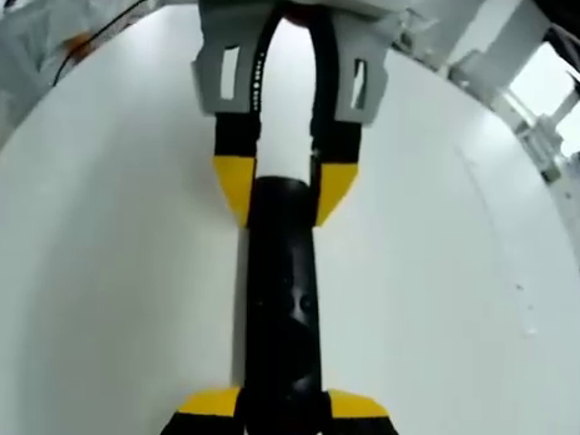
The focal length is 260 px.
Query: For this image, determine the depth of point (92, 90). Measure in mm. Leave out the unit.
Result: 213
Query: For this image, determine the depth of the remote control at (281, 315). Measure in mm. Leave out the unit.
Result: 119
Query: For this image, determine the depth of point (80, 354). Measure in mm. Leave out the unit.
Result: 95
Query: For this image, determine the depth of point (176, 112). Measure in mm. Leave out the unit.
Result: 213
